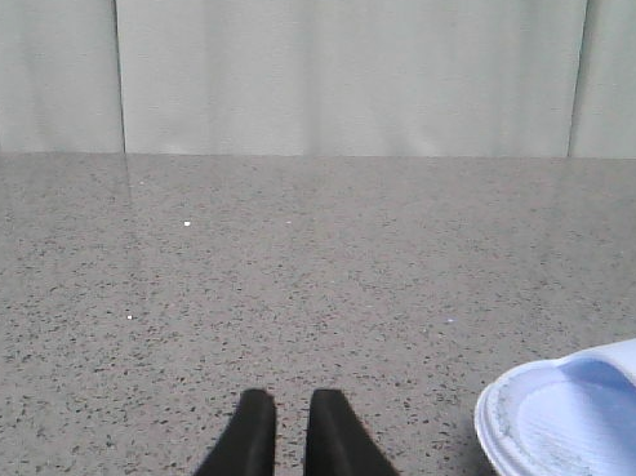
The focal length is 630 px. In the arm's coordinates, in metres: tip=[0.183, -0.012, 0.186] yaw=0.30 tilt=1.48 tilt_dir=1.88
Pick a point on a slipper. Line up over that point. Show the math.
Slipper: at (592, 434)
Going straight down, the gripper lands: below the image
Error right in the image ~ 0.104 m
Error up in the image ~ 0.078 m
Image right, in the arm's axes = (cos(yaw), sin(yaw)) = (cos(0.30), sin(0.30)) = (0.955, 0.296)
Image up, in the arm's axes = (-sin(yaw), cos(yaw)) = (-0.296, 0.955)
Move = error right * image right + error up * image up = 0.104 * (0.955, 0.296) + 0.078 * (-0.296, 0.955) = (0.076, 0.105) m
Target = tip + move = (0.183, -0.012) + (0.076, 0.105) = (0.259, 0.093) m
Length of the move = sqrt(0.076**2 + 0.105**2) = 0.130 m
Lined up already (within 0.02 m)? 0.130 >= 0.02, so no
